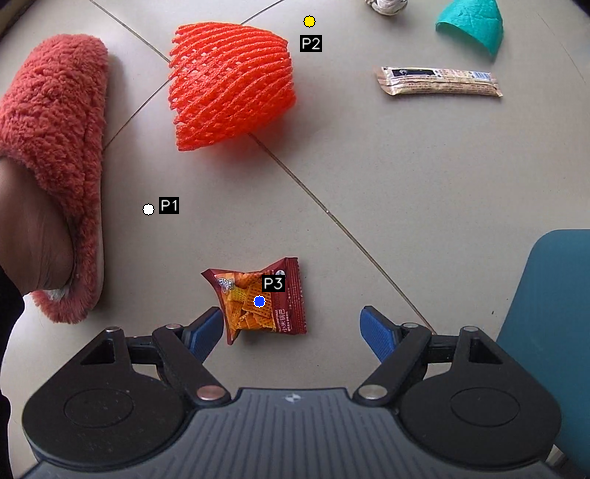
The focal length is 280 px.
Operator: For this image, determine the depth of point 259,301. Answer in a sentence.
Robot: The z-distance from the camera to point 259,301 is 7.8 in.
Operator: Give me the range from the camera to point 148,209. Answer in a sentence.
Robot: From the lens, point 148,209 is about 8.1 in away.
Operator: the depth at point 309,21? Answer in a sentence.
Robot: From the lens, point 309,21 is about 7.8 in away.
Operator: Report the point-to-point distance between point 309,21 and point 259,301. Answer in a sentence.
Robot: Measured point to point, point 309,21 and point 259,301 are 10.1 in apart.
